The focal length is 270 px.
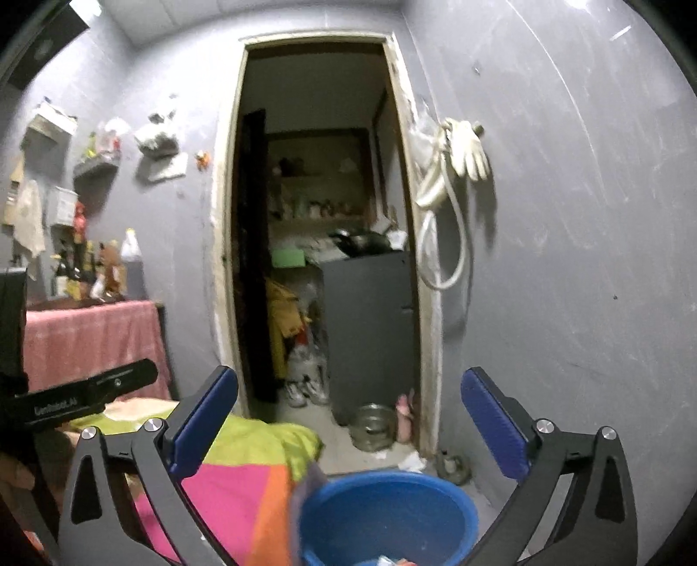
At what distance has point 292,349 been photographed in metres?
1.775

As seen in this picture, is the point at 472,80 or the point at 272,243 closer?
the point at 472,80

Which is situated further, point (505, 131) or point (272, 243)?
point (272, 243)

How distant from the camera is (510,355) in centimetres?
61.0

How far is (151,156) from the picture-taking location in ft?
2.436

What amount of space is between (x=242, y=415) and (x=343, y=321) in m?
0.609

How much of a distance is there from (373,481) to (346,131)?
2419 mm

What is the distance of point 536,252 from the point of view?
0.498m

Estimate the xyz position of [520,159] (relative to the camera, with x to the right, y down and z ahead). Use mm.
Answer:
(422, -315, 488)

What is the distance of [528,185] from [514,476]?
0.645 m

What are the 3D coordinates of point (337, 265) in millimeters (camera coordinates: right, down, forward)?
(-36, -110, 1217)

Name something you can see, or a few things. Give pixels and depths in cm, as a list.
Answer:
- grey wall (566, 261): 40.3 cm
- round metal bowl (372, 424): 107.2 cm
- blue bucket (387, 517): 38.1 cm
- doorway (323, 217): 211.5 cm

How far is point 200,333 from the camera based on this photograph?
0.817m

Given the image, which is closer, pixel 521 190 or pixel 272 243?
pixel 521 190

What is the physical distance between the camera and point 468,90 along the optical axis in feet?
2.002

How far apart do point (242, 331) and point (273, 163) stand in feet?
5.548

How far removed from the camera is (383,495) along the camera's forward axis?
38.8 cm

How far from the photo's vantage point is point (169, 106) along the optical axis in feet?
2.320
